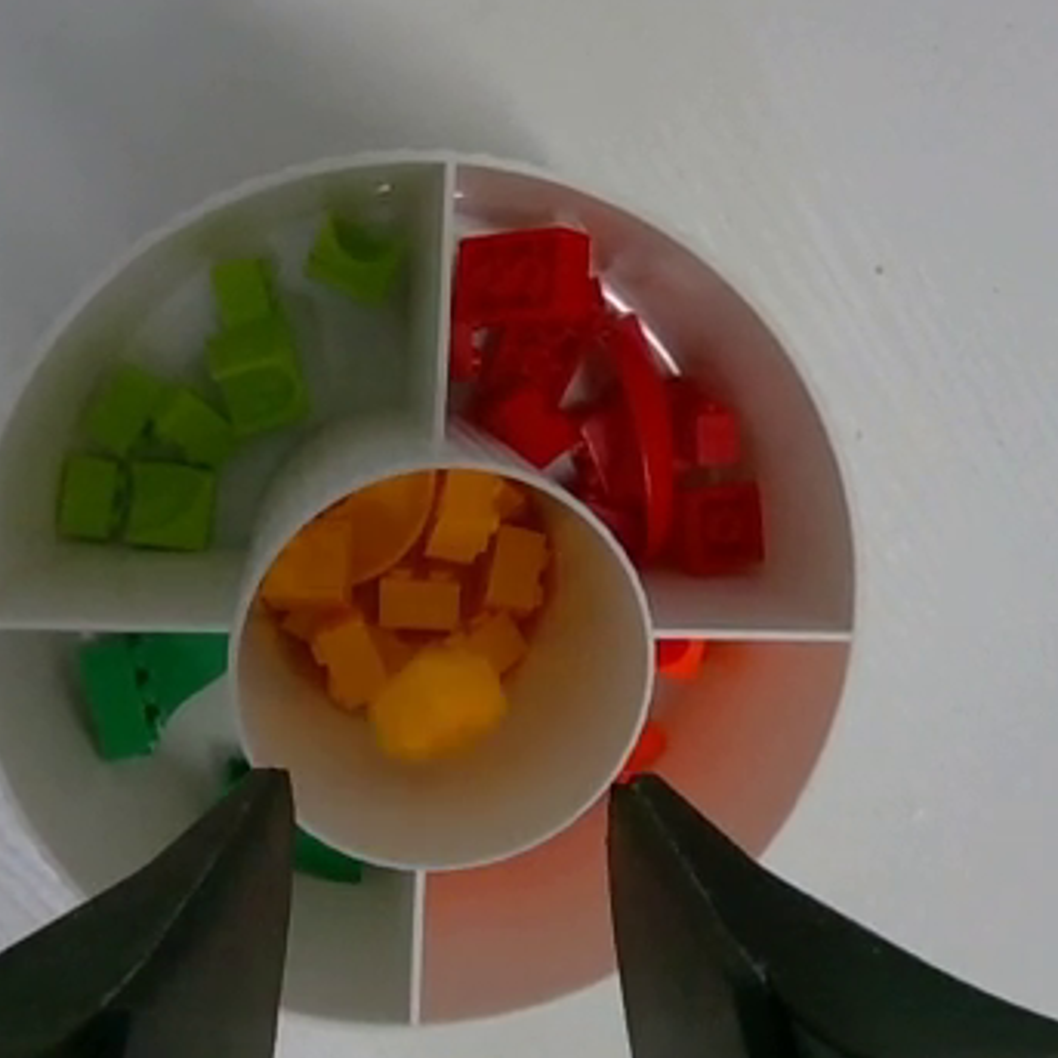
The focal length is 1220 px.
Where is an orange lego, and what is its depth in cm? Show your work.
Position in the image: (445, 698)
Opposite edges: (392, 755), (486, 661)
Span in pixels = √((486 - 392)² + (755 - 661)²) = 133 px
Actual span ≈ 2.5 cm
Depth = focal length · actual span / span in pixels = 1220 · 2.5 / 133 = 22.9 cm
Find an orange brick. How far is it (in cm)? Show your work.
Position in the image: (411, 599)
Opposite edges: (379, 599), (462, 606)
Span in pixels = √((462 - 379)² + (606 - 599)²) = 83 px
Actual span ≈ 1.6 cm
Depth = focal length · actual span / span in pixels = 1220 · 1.6 / 83 = 23.5 cm
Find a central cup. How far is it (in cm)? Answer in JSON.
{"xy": [473, 806], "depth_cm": 19.5}
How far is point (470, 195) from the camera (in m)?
0.204
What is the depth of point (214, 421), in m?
0.239
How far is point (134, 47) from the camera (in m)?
0.254
